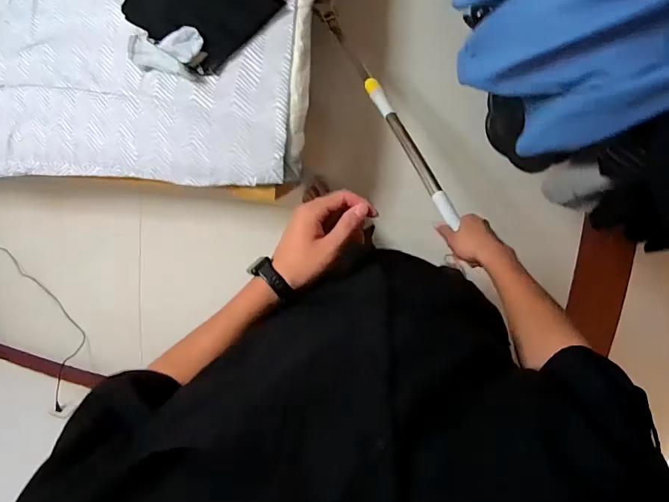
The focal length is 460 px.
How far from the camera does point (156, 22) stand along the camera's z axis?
2.840 ft

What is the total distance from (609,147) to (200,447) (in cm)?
61.1

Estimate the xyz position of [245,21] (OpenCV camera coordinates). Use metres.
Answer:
(-0.188, -0.489, 0.875)

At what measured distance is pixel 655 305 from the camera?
136.3 cm

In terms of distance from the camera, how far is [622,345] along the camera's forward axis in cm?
156.2

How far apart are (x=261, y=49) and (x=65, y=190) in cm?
102.3

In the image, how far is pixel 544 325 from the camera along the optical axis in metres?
0.495

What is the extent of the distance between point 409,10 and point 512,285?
1.059 metres

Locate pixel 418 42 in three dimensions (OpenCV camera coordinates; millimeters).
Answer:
(267, -652, 1315)

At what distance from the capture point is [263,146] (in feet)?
3.152

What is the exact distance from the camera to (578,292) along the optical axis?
1.454 meters

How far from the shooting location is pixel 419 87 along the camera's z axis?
1.404m

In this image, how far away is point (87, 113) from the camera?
963 mm

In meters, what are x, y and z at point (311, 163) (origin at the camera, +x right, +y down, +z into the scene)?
(-0.088, -0.334, 1.737)

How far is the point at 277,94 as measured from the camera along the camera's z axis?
0.939m
